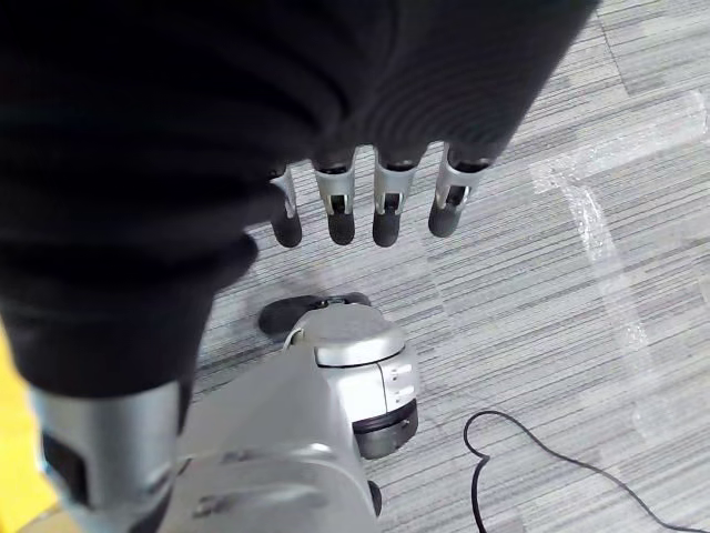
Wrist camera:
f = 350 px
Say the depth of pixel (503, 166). Depth: 59.4 cm.
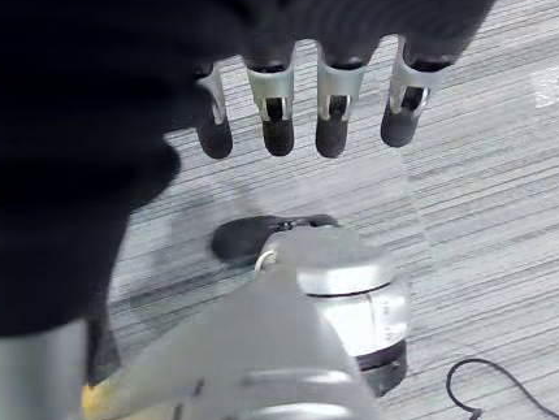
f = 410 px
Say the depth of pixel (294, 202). Depth: 58.5 cm.
